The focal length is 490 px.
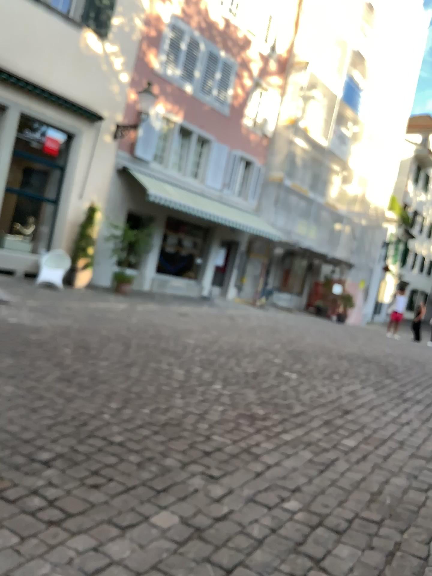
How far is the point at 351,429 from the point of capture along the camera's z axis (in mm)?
4148

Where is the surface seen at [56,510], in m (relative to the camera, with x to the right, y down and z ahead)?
(-0.72, 1.04, 2.22)

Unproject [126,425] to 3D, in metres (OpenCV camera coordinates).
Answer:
(-0.63, 1.01, 3.44)

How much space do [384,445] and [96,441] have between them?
2232mm

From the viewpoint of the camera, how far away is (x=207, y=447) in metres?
3.26

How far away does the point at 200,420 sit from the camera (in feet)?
12.5

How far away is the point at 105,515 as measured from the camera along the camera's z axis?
224 centimetres

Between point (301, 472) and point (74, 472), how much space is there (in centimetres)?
138

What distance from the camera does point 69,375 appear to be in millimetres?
4520

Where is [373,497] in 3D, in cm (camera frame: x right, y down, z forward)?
(92, 126, 285)

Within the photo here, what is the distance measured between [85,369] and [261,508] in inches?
111

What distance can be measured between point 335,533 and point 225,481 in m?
0.66

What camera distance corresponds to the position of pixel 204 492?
259 cm

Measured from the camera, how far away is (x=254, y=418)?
4.07 meters

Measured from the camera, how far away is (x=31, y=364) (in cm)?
472

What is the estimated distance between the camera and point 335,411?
468cm
